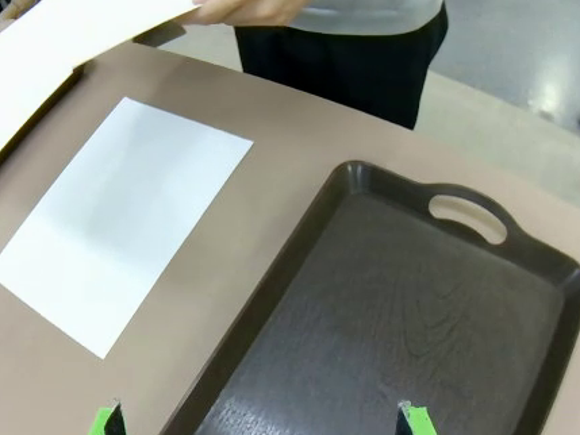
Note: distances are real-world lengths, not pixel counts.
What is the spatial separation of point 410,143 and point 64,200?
417mm

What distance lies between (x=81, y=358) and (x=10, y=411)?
10.5 cm

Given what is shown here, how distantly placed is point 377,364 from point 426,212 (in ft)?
0.53

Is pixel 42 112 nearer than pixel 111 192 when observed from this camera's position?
No

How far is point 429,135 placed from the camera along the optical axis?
1663 mm

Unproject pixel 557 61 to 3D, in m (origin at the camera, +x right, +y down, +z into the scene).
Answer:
(1.156, -0.699, 1.826)

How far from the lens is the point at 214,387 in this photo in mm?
412

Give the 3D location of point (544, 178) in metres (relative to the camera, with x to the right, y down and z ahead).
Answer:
(0.879, -0.151, 1.536)

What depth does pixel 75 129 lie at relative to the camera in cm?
61.6

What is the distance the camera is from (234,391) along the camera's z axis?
1.366ft

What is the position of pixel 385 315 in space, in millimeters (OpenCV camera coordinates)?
(89, 89, 439)

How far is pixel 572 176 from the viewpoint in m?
1.53

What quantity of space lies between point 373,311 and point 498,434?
16.2 cm

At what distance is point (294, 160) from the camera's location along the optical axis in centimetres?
54.5

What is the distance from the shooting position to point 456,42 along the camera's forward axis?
1.91m

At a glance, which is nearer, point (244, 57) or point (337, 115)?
point (337, 115)

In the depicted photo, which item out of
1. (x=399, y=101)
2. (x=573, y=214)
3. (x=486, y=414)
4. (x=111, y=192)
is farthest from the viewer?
(x=399, y=101)

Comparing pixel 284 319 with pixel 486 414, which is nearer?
pixel 486 414

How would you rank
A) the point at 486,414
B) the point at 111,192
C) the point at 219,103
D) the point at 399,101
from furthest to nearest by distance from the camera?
the point at 399,101 → the point at 219,103 → the point at 111,192 → the point at 486,414

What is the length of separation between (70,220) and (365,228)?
33.8cm

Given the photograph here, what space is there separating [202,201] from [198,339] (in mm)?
156

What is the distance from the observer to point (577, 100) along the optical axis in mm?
1709

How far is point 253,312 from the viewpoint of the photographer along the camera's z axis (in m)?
0.44
